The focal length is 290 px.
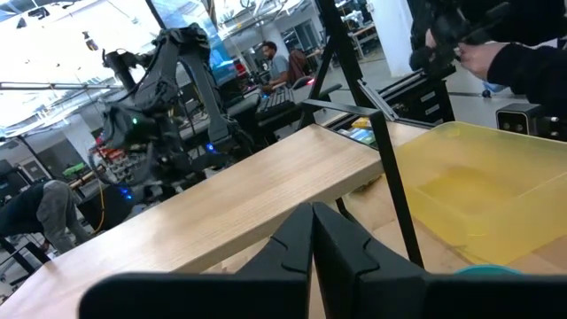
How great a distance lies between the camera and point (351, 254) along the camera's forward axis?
0.217 ft

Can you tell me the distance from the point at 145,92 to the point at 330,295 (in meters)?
0.553

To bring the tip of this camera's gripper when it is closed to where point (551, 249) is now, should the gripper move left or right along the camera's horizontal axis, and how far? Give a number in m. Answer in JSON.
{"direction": "right", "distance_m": 0.228}

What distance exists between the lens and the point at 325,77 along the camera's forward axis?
733mm

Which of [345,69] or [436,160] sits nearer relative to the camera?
[436,160]

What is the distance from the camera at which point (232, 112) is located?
110.5cm

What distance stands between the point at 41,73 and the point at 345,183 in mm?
4663

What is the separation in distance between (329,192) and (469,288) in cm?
18.3

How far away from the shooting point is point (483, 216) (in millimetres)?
250

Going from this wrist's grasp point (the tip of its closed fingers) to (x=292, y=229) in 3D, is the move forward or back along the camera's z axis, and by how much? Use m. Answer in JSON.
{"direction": "back", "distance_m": 0.030}

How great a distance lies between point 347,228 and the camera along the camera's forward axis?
0.266 ft

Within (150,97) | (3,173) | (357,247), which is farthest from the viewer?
(3,173)

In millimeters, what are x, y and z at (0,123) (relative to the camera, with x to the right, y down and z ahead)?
(-3479, -469, 3464)

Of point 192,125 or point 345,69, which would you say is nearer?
point 345,69

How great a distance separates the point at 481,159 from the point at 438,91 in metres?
0.499

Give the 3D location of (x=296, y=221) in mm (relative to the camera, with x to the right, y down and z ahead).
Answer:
(3, 18, 86)

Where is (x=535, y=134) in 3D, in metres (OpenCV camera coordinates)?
(0.320, -0.036, 0.363)

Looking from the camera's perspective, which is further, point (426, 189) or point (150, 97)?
point (150, 97)

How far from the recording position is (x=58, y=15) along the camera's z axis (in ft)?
11.309

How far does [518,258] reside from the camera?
0.262 metres

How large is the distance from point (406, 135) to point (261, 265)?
60.2 centimetres

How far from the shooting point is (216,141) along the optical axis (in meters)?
0.720

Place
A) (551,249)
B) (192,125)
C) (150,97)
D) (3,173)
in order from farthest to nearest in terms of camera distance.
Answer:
(3,173), (192,125), (150,97), (551,249)

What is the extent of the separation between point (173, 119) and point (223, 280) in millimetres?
567

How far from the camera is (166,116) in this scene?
0.536 m

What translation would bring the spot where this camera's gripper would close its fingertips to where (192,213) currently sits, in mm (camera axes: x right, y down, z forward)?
(-105, 33, 181)

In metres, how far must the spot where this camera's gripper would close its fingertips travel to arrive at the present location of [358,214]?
0.317
